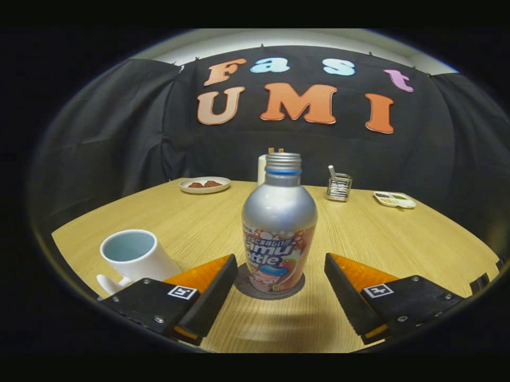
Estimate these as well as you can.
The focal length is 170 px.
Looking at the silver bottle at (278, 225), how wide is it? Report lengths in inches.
About 2.6 inches, judging by the image.
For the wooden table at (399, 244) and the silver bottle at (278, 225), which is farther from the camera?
The wooden table lies farther out.
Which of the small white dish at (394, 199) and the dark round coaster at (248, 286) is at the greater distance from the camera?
It would be the small white dish.
